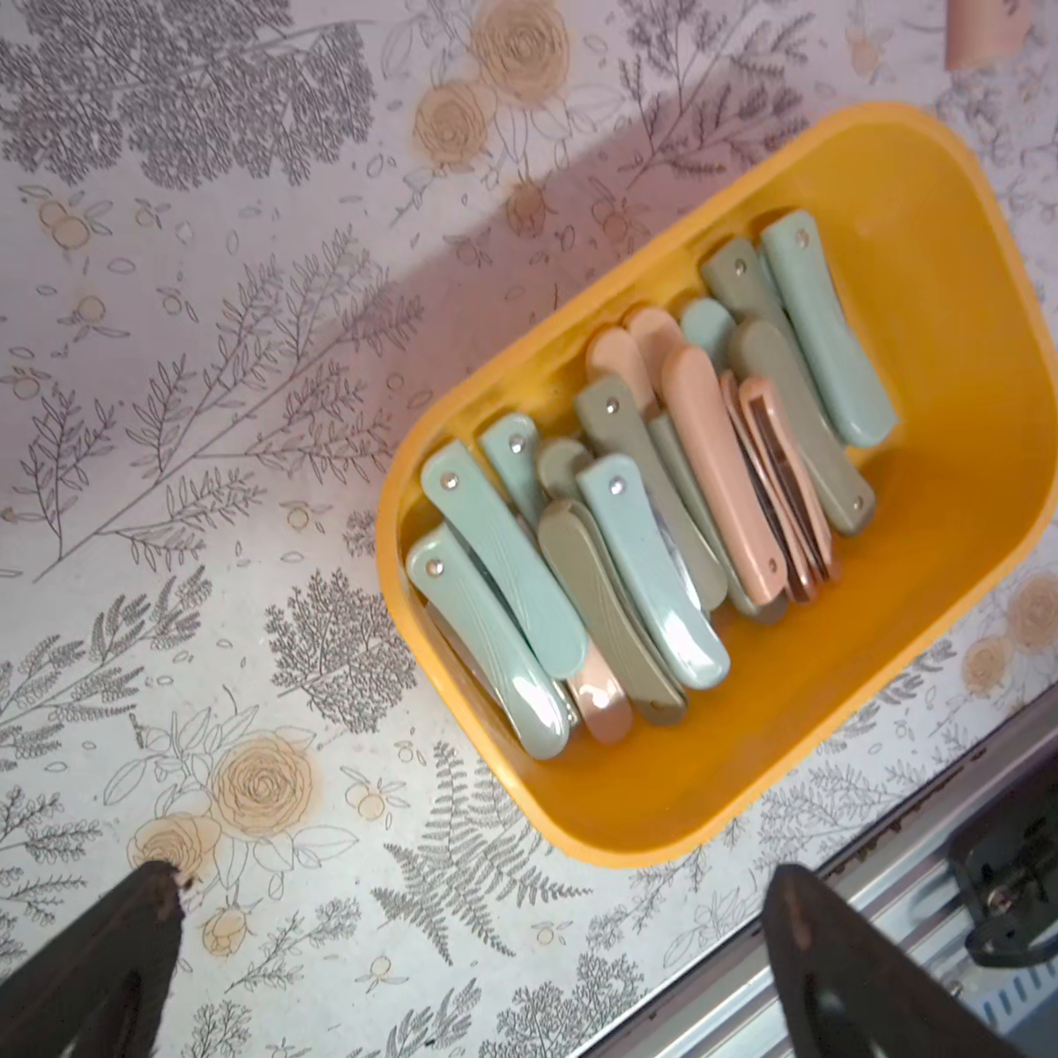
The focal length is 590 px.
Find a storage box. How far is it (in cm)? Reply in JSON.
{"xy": [969, 468], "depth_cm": 24.1}
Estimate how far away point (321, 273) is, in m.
0.22
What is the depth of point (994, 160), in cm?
28.0
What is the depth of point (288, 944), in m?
0.24
